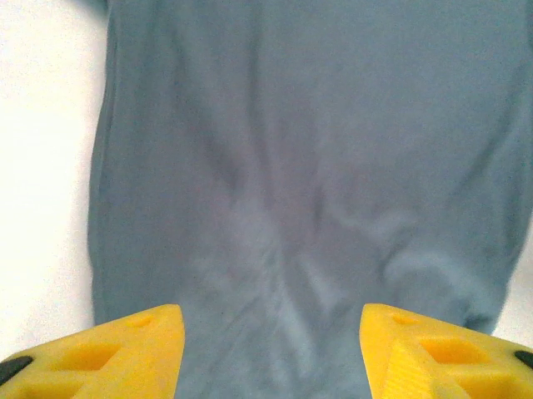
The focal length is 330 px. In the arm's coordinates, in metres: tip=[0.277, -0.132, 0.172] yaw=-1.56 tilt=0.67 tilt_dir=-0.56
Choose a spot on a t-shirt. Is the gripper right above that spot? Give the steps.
T-shirt: pixel (300, 166)
Going straight down, the gripper lands at: (189, 269)
Offset right in the image ≈ 0.085 m
Offset up in the image ≈ 0.077 m
Image right, in the arm's axes = (cos(yaw), sin(yaw)) = (cos(-1.56), sin(-1.56)) = (0.011, -1.000)
Image up, in the arm's axes = (-sin(yaw), cos(yaw)) = (1.000, 0.011)
Move = offset right × image right + offset up × image up = 0.085 × (0.011, -1.000) + 0.077 × (1.000, 0.011) = (0.078, -0.084) m
New position = tip + move = (0.277, -0.132) + (0.078, -0.084) = (0.355, -0.216) m
Length of the move = √(0.078² + (-0.084)²) = 0.115 m
Lined up (within 0.02 m)? 0.115 ≥ 0.02, so no
